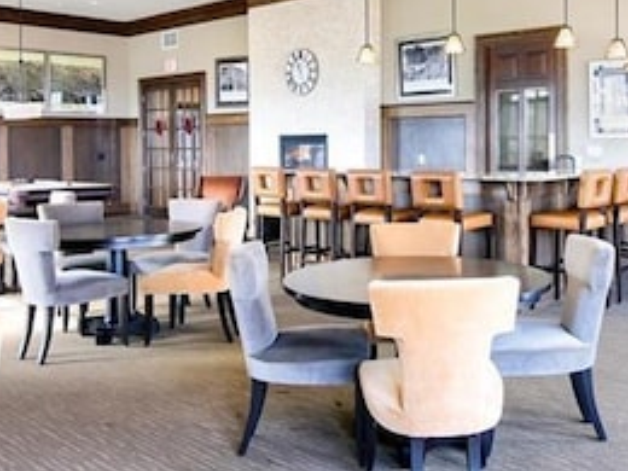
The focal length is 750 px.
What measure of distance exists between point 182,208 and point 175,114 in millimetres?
7333

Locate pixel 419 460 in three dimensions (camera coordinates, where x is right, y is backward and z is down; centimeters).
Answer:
(38, -274, 77)

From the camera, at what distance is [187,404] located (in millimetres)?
4286

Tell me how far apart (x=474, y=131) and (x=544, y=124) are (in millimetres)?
916

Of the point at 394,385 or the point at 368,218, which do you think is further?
the point at 368,218

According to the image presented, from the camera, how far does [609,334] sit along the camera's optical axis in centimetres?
519

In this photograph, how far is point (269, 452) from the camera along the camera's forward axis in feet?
11.7

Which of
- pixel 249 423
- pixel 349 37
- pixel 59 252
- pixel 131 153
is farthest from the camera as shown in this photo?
pixel 131 153

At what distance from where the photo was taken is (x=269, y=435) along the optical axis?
12.3 ft

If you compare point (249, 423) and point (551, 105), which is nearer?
point (249, 423)

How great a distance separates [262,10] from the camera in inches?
419

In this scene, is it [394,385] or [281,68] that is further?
[281,68]

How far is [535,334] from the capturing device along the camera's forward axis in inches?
131

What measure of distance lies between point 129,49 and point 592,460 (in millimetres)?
12296

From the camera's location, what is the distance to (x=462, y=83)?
29.1 feet

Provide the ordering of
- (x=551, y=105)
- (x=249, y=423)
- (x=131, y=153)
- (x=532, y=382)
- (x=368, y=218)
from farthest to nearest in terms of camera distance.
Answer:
(x=131, y=153) → (x=551, y=105) → (x=368, y=218) → (x=532, y=382) → (x=249, y=423)

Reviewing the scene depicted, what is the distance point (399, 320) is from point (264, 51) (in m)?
8.70

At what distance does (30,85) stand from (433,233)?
10436 millimetres

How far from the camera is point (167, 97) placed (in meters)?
13.3

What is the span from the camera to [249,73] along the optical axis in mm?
11060

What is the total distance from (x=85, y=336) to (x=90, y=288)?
77cm

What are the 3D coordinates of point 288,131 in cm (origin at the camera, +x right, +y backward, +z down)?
(-33, -1046, -147)

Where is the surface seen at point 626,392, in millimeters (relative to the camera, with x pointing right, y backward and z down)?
(1694, -4059, 835)
